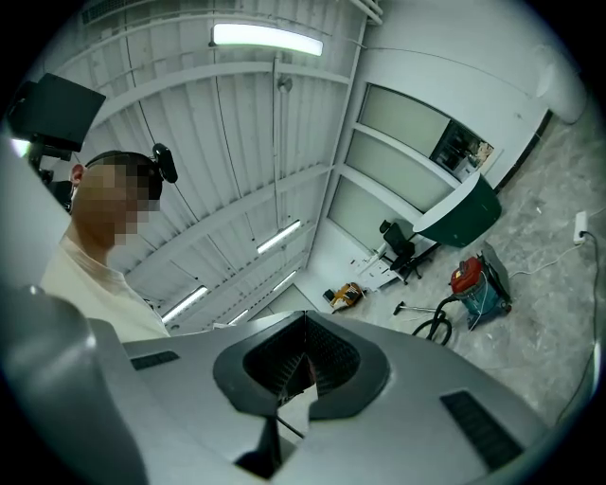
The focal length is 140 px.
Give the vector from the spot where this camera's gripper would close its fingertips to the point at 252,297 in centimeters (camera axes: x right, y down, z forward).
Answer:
(-183.5, 192.7, 477.9)

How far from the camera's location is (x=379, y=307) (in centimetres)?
267.8

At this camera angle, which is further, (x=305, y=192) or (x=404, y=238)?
(x=305, y=192)

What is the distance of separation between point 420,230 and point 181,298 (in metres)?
4.50

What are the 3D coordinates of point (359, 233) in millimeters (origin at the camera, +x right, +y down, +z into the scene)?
(1551, -277, 3792)

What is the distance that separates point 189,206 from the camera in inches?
60.27

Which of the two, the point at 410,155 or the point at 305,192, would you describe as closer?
the point at 410,155

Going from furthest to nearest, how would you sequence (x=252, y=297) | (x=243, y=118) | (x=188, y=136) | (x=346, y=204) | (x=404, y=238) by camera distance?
(x=252, y=297) → (x=346, y=204) → (x=404, y=238) → (x=243, y=118) → (x=188, y=136)

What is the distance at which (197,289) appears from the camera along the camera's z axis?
2191 millimetres

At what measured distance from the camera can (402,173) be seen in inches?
83.69

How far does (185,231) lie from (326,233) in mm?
3826

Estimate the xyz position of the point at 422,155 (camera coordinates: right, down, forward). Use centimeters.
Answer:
(188.5, -138.3, 165.7)

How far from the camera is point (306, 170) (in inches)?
104.04

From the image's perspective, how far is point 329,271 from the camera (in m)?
5.77

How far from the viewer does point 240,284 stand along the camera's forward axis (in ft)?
12.98

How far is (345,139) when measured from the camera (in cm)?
243.1

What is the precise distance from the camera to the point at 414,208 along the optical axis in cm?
229.2

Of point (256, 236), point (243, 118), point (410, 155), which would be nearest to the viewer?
point (243, 118)

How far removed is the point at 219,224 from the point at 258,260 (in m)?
1.91

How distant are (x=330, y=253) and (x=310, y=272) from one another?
2051mm

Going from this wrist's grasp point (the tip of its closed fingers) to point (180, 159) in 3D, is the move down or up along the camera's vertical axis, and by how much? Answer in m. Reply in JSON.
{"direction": "up", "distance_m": 0.932}

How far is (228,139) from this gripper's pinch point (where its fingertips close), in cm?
194.9

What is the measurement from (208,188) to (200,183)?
0.14 meters

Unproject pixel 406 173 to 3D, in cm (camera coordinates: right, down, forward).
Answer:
(183.5, -123.6, 207.0)

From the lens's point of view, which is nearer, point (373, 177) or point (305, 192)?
point (373, 177)

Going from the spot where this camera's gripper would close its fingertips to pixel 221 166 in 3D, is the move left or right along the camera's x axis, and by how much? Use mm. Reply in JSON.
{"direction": "left", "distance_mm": 1004}

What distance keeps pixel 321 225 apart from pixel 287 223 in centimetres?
143.5
